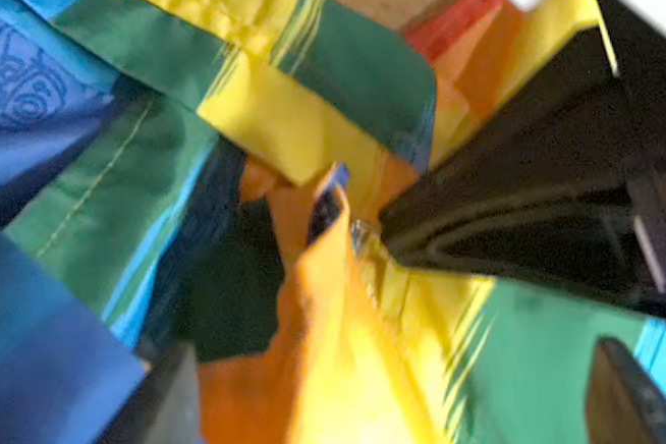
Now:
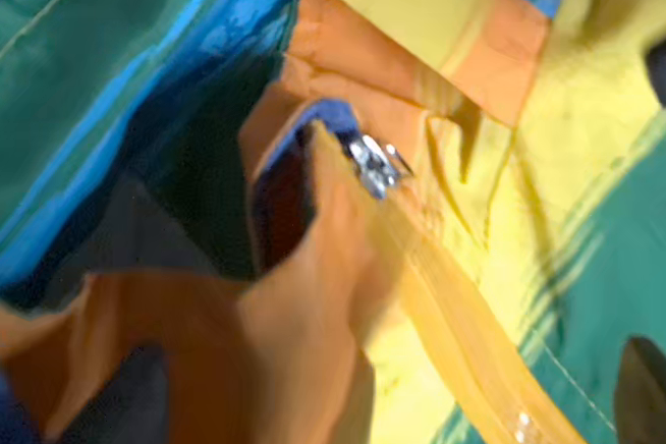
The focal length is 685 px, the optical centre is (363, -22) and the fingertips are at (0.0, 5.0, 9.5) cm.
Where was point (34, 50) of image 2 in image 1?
[85, 219]
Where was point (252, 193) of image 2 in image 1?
[287, 263]
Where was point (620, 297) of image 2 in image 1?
[509, 376]
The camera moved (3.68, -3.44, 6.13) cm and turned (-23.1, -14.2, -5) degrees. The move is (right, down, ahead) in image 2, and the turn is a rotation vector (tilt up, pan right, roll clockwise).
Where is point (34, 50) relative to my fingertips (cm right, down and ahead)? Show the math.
Match in image 1: (85, 219)
Lens distortion: small
Without the rotation = (85, 219) rotated by (23.1, 14.2, 5) degrees = (272, -88)
Parallax in x = 272 - 34 = 238 px
Pixels from centre = 272 - 363 = -91 px
Depth = (focal length * move right - pixels from centre * move ahead) / parallax = (685 * 3.68 - (-91) * 6.13) / 238 = (2520.8 - (-557.83)) / 238 = 3078.63 / 238 = 12.9 cm
Right of the camera = (x - centre x) * depth / focal length = (34 - 363) * 12.9 / 685 = -6.2 cm
Down from the camera = (y - centre y) * depth / focal length = (50 - (-22)) * 12.9 / 685 = 1.4 cm
From the fingertips = (right, down, depth) - fingertips = (-6.2, 1.4, 12.9) - (0.0, 5.0, 9.5) = (-6.2, -3.6, 3.4) cm
Would the fingertips close on that exact spot? no
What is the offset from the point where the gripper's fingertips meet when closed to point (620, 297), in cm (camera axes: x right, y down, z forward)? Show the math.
Match in image 1: (509, 376)
Lens distortion: small
Without the rotation = (509, 376) rotated by (23.1, 14.2, 5) degrees = (644, 95)
Parallax in y = 95 - 297 = -202 px
Pixels from centre = 95 - (-22) = 117 px
Depth = (focal length * move down - pixels from centre * move ahead) / parallax = (685 * (-3.44) - 117 * 6.13) / (-202) = (-2356.4 - 717.21) / (-202) = -3073.61 / (-202) = 15.2 cm
Right of the camera ≈ 5.7 cm
Down from the camera ≈ 6.6 cm
From the fingertips = (right, down, depth) - fingertips = (5.7, 6.6, 15.2) - (0.0, 5.0, 9.5) = (5.7, 1.6, 5.7) cm
Would the fingertips close on that exact spot? no
